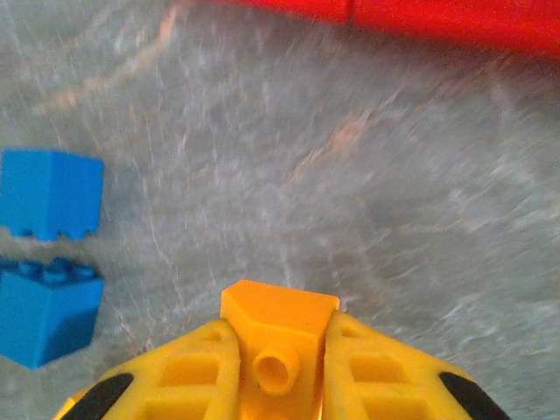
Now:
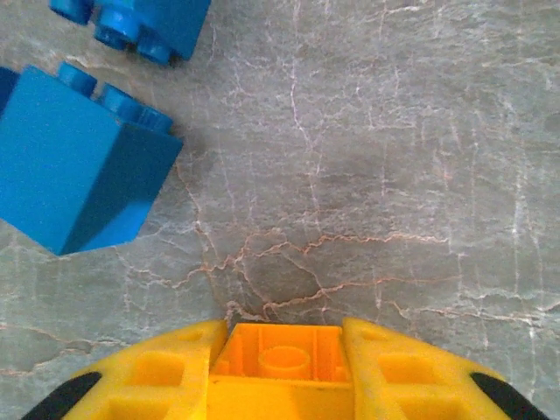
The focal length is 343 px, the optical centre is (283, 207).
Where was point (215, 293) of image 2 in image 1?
hidden
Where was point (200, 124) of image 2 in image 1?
[111, 266]
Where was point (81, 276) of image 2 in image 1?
[66, 375]
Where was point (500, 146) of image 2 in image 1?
[267, 238]
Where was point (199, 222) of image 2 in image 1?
[122, 325]
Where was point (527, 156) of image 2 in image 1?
[282, 240]
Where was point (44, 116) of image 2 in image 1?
[15, 295]
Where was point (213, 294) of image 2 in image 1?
hidden
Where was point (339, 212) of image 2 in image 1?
[194, 299]
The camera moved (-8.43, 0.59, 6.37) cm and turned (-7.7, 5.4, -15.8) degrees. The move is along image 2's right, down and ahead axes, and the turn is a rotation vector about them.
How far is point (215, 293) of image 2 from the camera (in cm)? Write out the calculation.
In image 1: hidden, so can't triangulate
Estimated depth ~ 11.1 cm
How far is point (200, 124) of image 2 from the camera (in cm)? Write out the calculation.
In image 1: (111, 266)
Lens distortion: small
Corrected for the turn = (111, 266) rotated by (7.7, -5.4, 15.8) degrees = (66, 166)
Shift in x = 66 - 200 = -134 px
Pixels from centre = 66 - 283 = -217 px
Depth = (focal length * move right - pixels from centre * move ahead) / shift = (343 * (-8.43) - (-217) * 6.37) / (-134) = (-2891.49 - (-1382.29)) / (-134) = -1509.2 / (-134) = 11.3 cm
